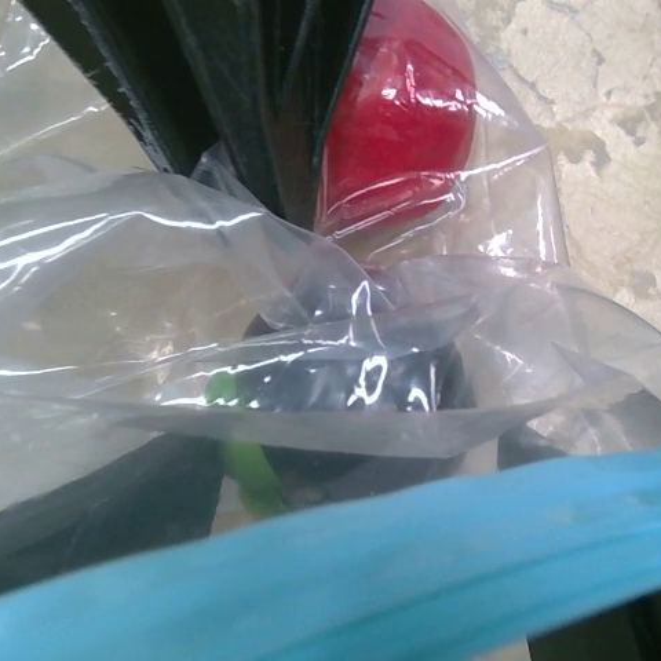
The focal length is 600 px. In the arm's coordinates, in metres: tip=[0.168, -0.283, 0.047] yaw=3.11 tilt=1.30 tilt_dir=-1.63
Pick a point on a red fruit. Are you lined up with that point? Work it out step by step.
Red fruit: pixel (404, 116)
Spot straight below the gripper: (359, 431)
Error right in the picture ≈ 0.010 m
Error up in the picture ≈ 0.091 m
Picture right, in the arm's axes = (cos(yaw), sin(yaw)) = (cos(3.11), sin(3.11)) = (-1.000, 0.032)
Picture up, in the arm's axes = (-sin(yaw), cos(yaw)) = (-0.032, -1.000)
Move = error right · picture right + error up · picture up = 0.010 · (-1.000, 0.032) + 0.091 · (-0.032, -1.000) = (-0.013, -0.091) m
Target = tip + move = (0.168, -0.283) + (-0.013, -0.091) = (0.155, -0.374) m
Distance to move = √((-0.013)² + (-0.091)²) = 0.092 m
Lined up (within 0.02 m)? 0.092 ≥ 0.02, so no
